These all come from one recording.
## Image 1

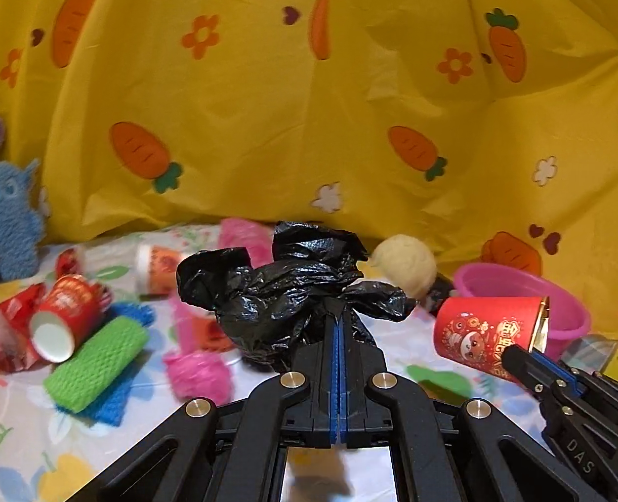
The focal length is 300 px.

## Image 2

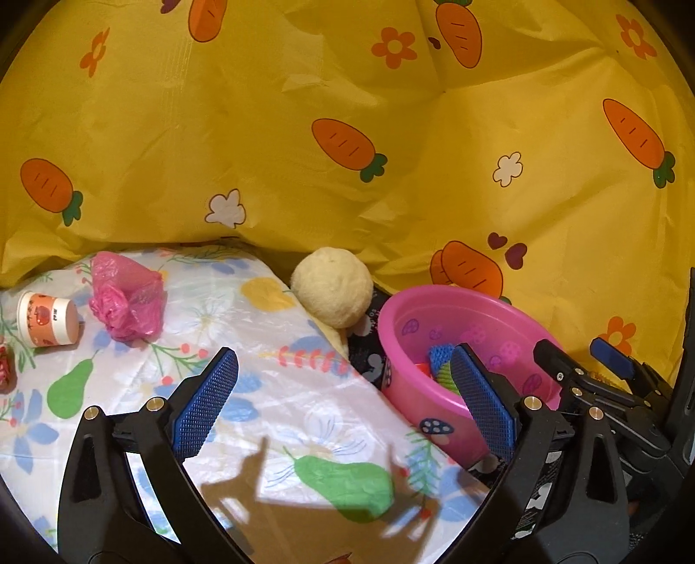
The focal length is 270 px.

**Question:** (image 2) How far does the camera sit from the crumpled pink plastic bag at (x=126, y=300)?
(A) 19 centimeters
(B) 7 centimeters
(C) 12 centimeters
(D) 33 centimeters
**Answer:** A

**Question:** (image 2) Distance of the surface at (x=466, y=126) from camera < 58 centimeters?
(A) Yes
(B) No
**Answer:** A

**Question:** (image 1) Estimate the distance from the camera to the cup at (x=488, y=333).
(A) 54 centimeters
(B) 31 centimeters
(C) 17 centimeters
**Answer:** C

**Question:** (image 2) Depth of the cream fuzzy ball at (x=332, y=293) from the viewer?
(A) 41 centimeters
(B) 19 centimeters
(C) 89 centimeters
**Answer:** A

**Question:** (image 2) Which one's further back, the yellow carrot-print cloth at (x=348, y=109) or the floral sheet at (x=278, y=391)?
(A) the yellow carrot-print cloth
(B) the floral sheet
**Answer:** A

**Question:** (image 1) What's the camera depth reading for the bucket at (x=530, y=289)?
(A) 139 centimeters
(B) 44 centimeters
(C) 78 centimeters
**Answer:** B

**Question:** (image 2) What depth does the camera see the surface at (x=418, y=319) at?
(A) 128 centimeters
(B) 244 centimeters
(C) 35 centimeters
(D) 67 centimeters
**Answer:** C

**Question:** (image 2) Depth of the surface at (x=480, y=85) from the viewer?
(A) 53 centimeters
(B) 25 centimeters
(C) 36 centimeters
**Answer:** C

